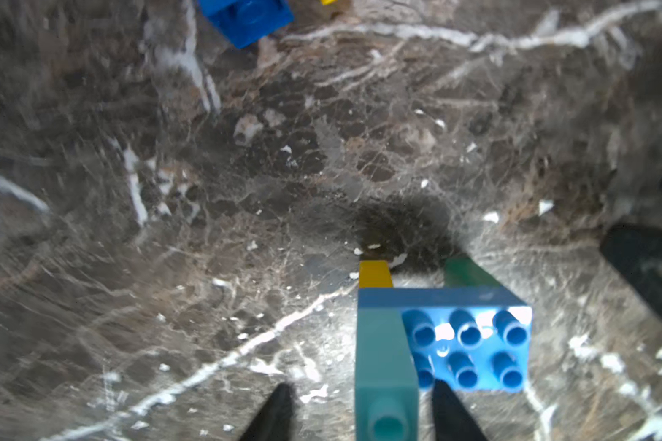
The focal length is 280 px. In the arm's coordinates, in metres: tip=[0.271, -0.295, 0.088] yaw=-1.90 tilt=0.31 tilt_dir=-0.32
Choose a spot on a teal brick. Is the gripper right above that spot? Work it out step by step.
Teal brick: at (384, 381)
Spot straight below the gripper: (357, 392)
Offset right in the image ≈ 0.006 m
Offset up in the image ≈ 0.021 m
Image right, in the arm's axes = (cos(yaw), sin(yaw)) = (cos(-1.90), sin(-1.90)) = (-0.323, -0.946)
Image up, in the arm's axes = (-sin(yaw), cos(yaw)) = (0.946, -0.323)
Move = offset right · image right + offset up · image up = 0.006 · (-0.323, -0.946) + 0.021 · (0.946, -0.323) = (0.018, -0.012) m
New position = tip + move = (0.271, -0.295) + (0.018, -0.012) = (0.289, -0.307) m
Length of the move = √(0.018² + (-0.012)²) = 0.022 m
Lined up (within 0.02 m)? 0.022 ≥ 0.02, so no
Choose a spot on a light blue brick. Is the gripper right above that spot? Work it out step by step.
Light blue brick: at (468, 346)
Spot straight below the gripper: (357, 392)
Offset right in the image ≈ 0.039 m
Offset up in the image ≈ 0.011 m
Image right, in the arm's axes = (cos(yaw), sin(yaw)) = (cos(-1.90), sin(-1.90)) = (-0.323, -0.946)
Image up, in the arm's axes = (-sin(yaw), cos(yaw)) = (0.946, -0.323)
Move = offset right · image right + offset up · image up = 0.039 · (-0.323, -0.946) + 0.011 · (0.946, -0.323) = (-0.002, -0.040) m
New position = tip + move = (0.271, -0.295) + (-0.002, -0.040) = (0.269, -0.335) m
Length of the move = √((-0.002)² + (-0.040)²) = 0.040 m
Lined up (within 0.02 m)? 0.040 ≥ 0.02, so no
